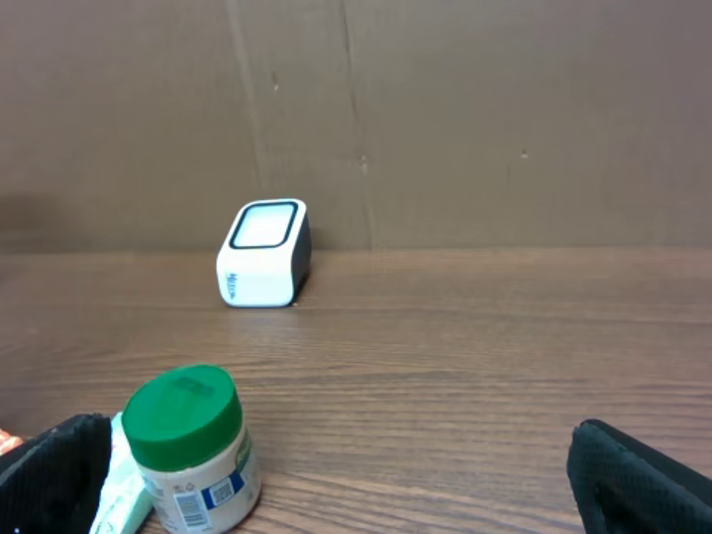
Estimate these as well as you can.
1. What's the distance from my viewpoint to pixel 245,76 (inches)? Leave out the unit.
23.5
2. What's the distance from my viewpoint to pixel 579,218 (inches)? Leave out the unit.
22.5
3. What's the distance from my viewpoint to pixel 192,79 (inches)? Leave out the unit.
24.3
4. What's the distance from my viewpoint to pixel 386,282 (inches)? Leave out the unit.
22.0
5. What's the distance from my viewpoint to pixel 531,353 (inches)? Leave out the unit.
16.2
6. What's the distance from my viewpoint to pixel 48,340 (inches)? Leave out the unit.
20.9
